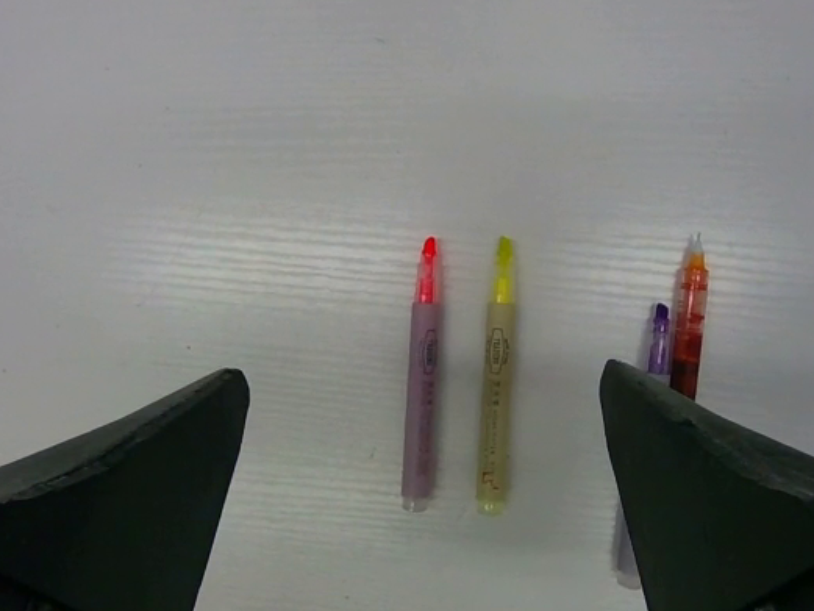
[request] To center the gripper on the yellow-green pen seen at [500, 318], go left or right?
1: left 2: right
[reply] 2
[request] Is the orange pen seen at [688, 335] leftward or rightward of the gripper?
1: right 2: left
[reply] 1
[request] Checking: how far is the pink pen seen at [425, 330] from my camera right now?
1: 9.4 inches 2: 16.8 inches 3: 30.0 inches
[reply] 1
